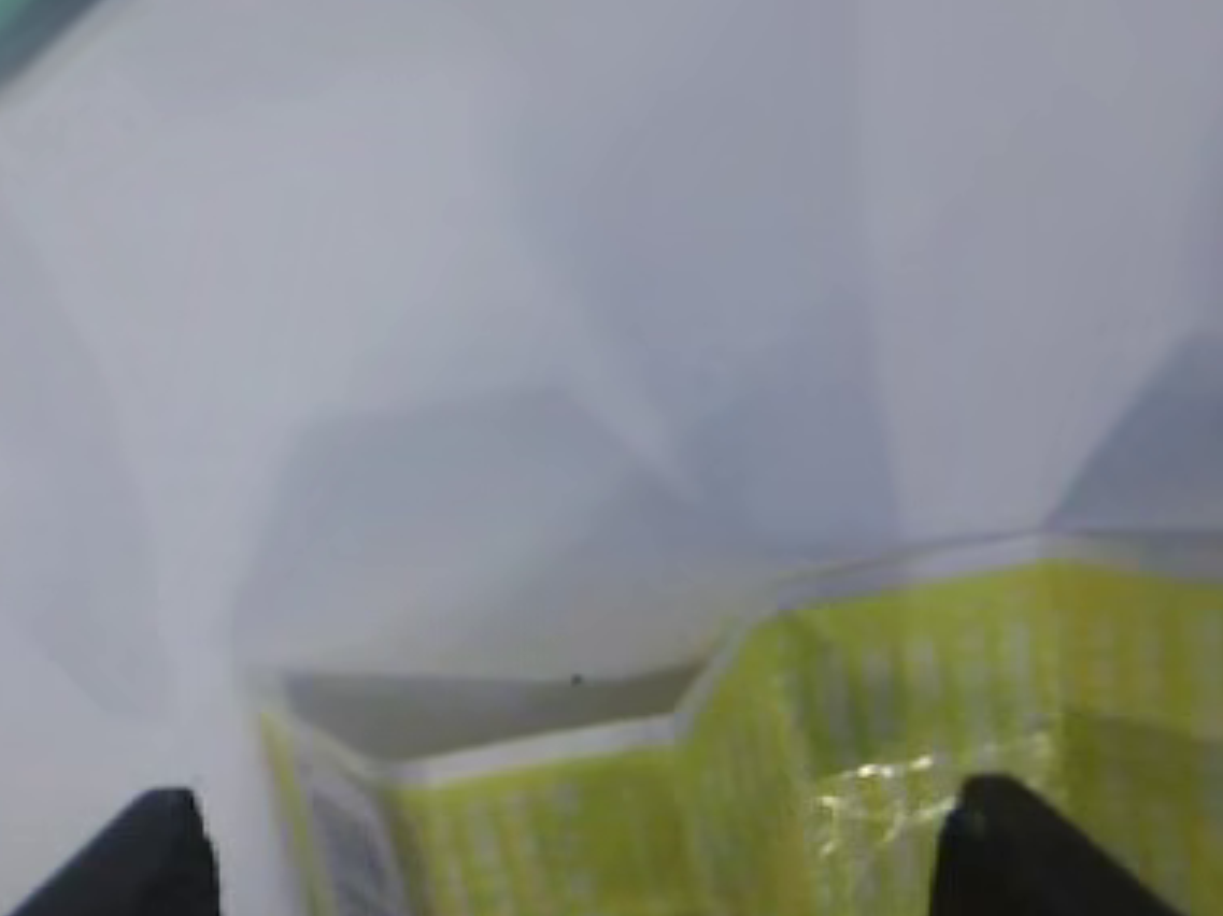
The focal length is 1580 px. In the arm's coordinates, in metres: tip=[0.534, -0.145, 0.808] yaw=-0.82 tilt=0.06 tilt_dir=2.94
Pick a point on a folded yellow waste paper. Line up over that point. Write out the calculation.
Folded yellow waste paper: at (895, 817)
Spot straight below the gripper: (563, 830)
Offset right in the picture ≈ 0.028 m
Offset up in the picture ≈ -0.007 m
Picture right, in the arm's axes = (cos(yaw), sin(yaw)) = (cos(-0.82), sin(-0.82)) = (0.682, -0.731)
Picture up, in the arm's axes = (-sin(yaw), cos(yaw)) = (0.731, 0.682)
Move = offset right × picture right + offset up × picture up = 0.028 × (0.682, -0.731) + (-0.007) × (0.731, 0.682) = (0.014, -0.025) m
Goal = tip + move = (0.534, -0.145) + (0.014, -0.025) = (0.548, -0.170) m
Length of the move = √(0.014² + (-0.025)²) = 0.029 m
Already lined up (within 0.02 m)? 0.029 ≥ 0.02, so no
